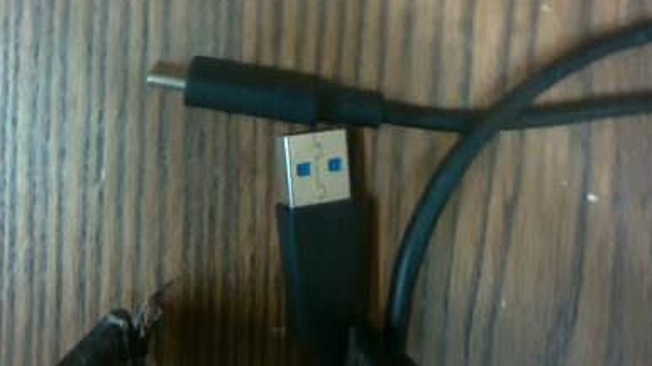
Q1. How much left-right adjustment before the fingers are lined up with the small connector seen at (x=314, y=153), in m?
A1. 0.011 meters to the right.

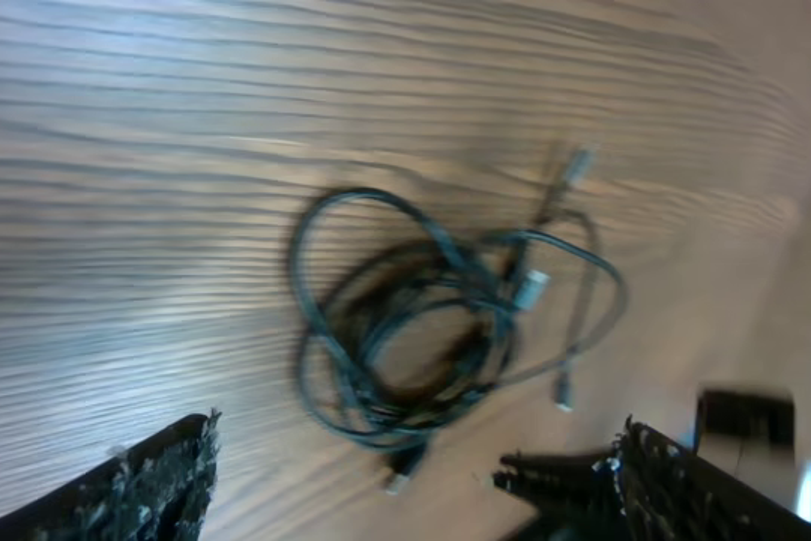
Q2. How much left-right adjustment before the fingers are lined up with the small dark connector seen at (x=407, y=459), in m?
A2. 0.010 meters to the left.

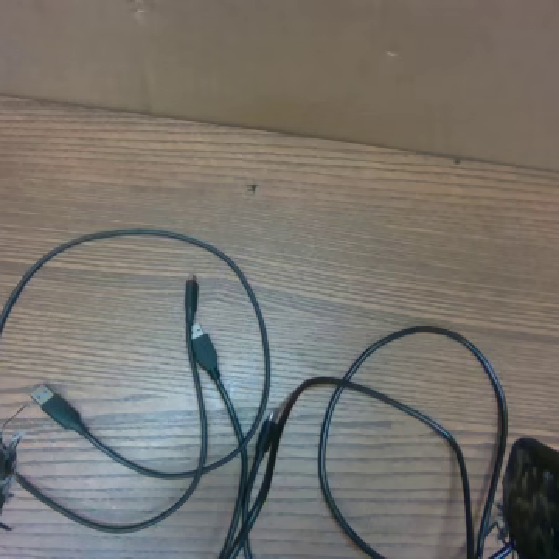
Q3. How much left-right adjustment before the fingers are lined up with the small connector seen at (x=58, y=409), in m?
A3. 0.155 meters to the left.

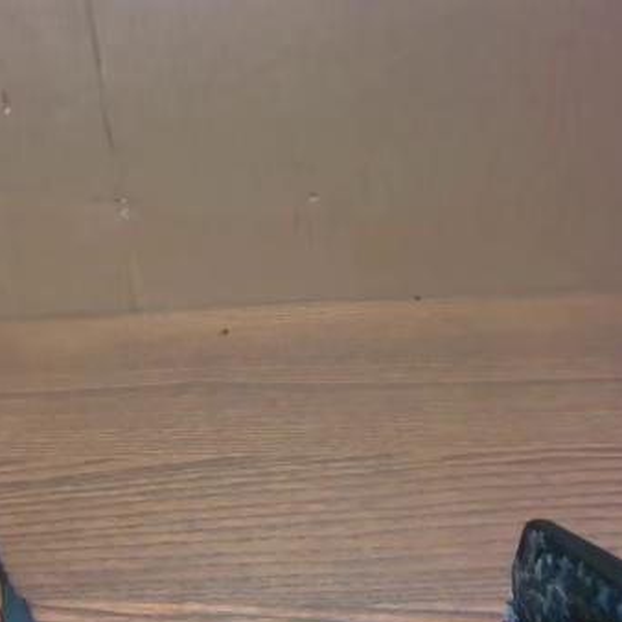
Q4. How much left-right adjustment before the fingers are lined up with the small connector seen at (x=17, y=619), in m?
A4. 0.107 meters to the left.

